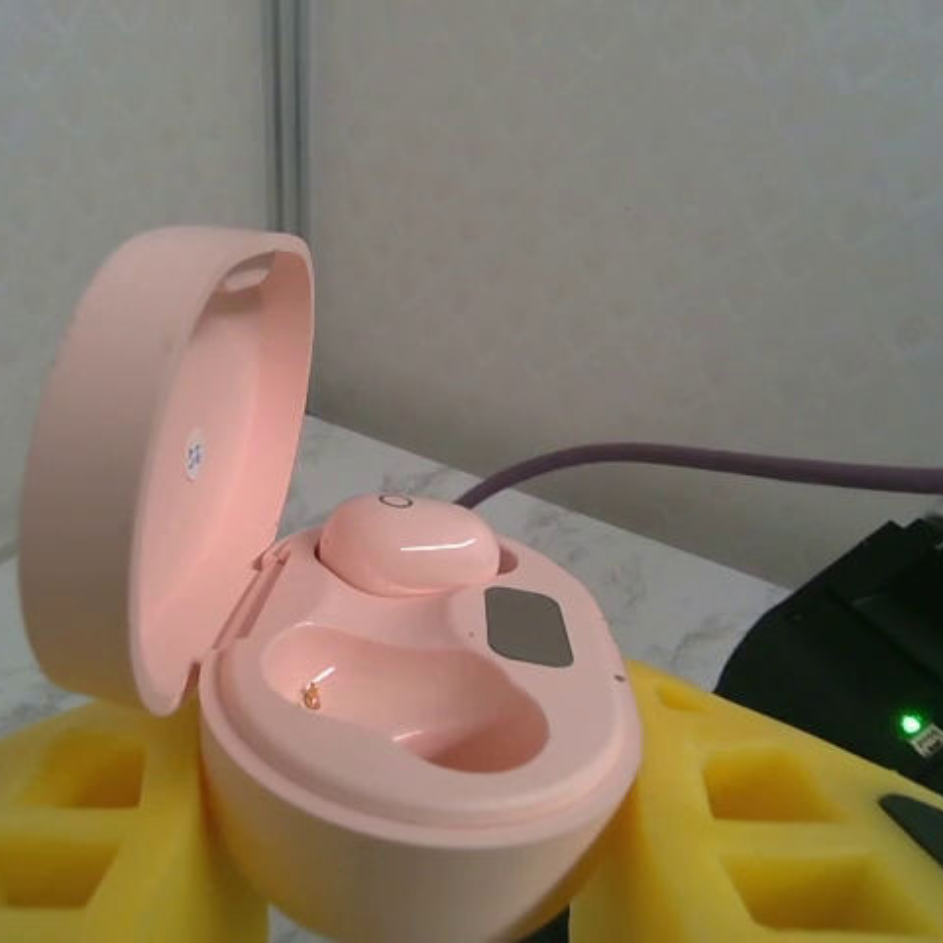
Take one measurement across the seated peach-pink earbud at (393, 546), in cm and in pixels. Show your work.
Real span ≈ 2.3 cm
Edges: (319, 546), (498, 546)
Apparent span = 498 − 319 = 179 px
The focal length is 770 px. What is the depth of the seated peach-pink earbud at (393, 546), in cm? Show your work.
Depth = focal length × real span / apparent span = 770 × 2.3 / 179 = 9.9 cm
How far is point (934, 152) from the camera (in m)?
0.56
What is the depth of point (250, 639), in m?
0.08
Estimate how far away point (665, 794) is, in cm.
6.8
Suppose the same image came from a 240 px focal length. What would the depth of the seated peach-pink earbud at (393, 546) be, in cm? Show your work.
Depth = focal length × real span / apparent span = 240 × 2.3 / 179 = 3.1 cm
